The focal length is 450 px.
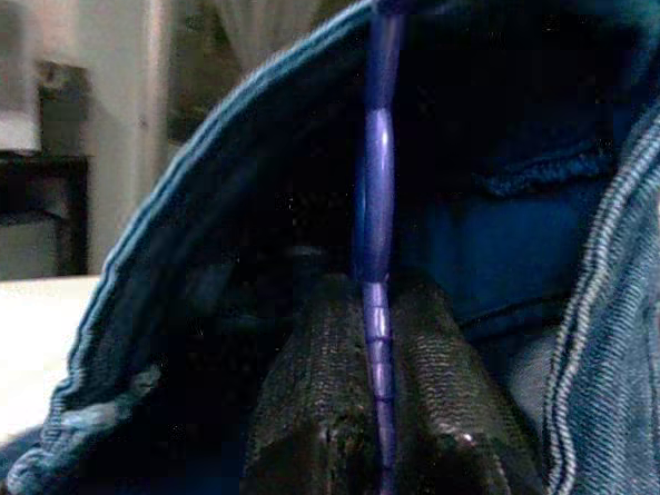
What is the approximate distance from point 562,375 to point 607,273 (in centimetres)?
2.0

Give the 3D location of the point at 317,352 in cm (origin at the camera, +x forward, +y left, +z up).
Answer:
(6.5, 0.2, -1.5)

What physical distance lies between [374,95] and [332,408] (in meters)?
0.052

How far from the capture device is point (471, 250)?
0.118m

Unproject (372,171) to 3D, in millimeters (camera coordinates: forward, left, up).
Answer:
(81, -8, 14)

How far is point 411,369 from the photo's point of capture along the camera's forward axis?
6.5cm

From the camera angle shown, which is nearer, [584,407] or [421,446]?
[421,446]

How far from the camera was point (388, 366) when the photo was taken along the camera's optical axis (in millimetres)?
70

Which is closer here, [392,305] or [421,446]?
[421,446]

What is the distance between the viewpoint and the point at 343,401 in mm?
59

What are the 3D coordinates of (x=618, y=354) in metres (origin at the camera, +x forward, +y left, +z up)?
(0.079, -0.051, -0.019)

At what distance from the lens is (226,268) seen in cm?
12.2

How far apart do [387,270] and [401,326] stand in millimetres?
13

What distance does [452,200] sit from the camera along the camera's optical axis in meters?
0.124

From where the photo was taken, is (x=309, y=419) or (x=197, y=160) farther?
(x=197, y=160)

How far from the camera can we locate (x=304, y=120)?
91 millimetres

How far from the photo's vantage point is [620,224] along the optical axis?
75mm

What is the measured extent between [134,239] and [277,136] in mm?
35

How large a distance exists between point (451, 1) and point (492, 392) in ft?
0.203

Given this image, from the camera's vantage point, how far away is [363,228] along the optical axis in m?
0.082

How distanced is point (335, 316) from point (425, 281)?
2.1 centimetres
